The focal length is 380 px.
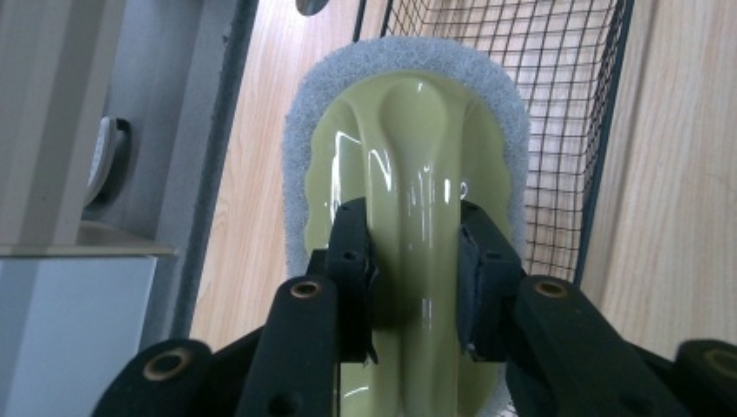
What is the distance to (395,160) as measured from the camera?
0.288ft

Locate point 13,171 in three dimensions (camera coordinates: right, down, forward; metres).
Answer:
(-0.967, -0.103, 1.018)

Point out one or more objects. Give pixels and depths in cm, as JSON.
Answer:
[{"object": "glossy yellow-green handle", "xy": [418, 252], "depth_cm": 8.7}, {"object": "scrubber", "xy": [409, 157], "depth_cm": 8.8}, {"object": "basket", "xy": [555, 105], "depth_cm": 27.2}]

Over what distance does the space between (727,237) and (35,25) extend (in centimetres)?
143.6

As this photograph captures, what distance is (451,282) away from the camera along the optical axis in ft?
0.287

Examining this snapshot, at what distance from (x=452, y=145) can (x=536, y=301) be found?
38 mm

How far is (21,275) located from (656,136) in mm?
1413

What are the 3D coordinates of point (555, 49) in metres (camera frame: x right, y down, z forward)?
(0.137, -0.117, 0.276)

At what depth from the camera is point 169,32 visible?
1.523 metres

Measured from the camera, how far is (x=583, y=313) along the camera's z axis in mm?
64

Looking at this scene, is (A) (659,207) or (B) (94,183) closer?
(A) (659,207)

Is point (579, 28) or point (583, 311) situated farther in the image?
point (579, 28)

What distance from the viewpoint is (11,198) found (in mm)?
1024

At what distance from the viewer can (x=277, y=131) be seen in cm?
40.6

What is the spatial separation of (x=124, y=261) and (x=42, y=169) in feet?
1.178

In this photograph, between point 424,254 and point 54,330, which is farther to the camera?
point 54,330

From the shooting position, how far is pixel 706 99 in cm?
23.2

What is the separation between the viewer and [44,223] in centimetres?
108.9
